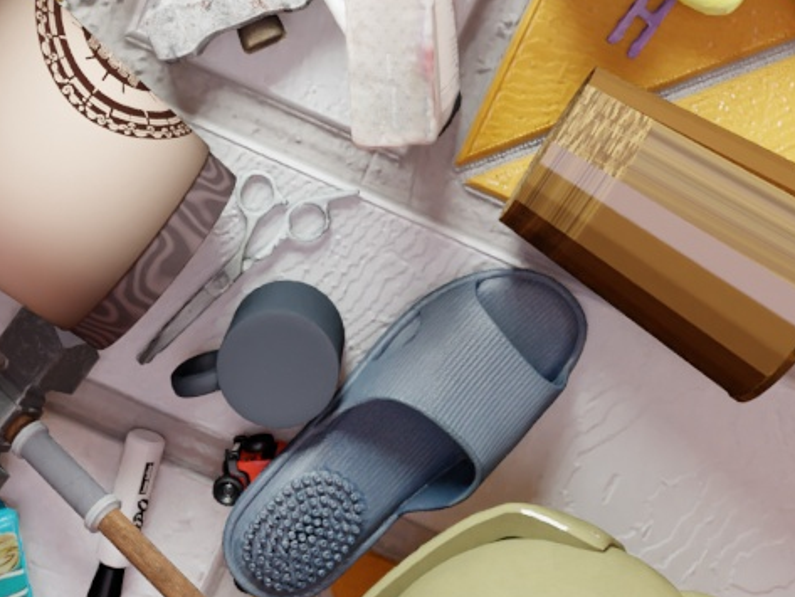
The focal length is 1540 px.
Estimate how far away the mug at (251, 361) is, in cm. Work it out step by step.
Edge pixels: (298, 281), (185, 397)
True size ≈ 9.7 cm
Size in pixels = √((298 - 185)² + (397 - 281)²) = 162 px
Distance from the camera = focal length · true size / size in pixels = 1540 · 9.7 / 162 = 92.2 cm
